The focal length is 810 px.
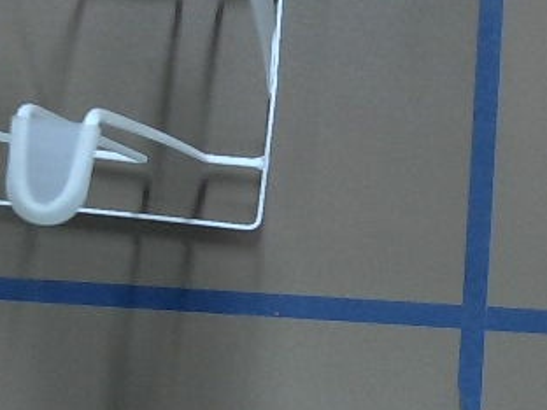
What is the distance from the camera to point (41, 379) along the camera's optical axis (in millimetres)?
342

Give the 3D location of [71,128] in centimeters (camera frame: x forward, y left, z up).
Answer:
(18.7, 4.7, 1.8)

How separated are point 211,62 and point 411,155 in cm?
9.3

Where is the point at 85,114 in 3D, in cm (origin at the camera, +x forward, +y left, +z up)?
(34.4, 8.1, 3.9)

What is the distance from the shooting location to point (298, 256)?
342 millimetres

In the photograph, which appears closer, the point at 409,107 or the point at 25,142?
the point at 25,142

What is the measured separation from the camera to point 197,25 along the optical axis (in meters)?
0.344

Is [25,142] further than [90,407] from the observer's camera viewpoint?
No

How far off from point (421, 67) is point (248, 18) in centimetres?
7.6

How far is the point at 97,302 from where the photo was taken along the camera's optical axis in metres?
0.343

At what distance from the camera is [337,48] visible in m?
0.344

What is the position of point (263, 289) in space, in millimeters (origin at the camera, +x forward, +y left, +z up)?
(342, 4, -36)

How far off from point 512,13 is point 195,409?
213 mm

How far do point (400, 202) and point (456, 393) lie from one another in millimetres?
83

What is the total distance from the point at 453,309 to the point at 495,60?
106 millimetres

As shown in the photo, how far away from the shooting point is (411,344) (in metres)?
0.341

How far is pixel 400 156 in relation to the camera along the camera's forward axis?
1.124 feet

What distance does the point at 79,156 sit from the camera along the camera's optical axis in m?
0.185

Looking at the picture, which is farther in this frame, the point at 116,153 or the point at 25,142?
the point at 116,153

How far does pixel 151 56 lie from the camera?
0.344 metres
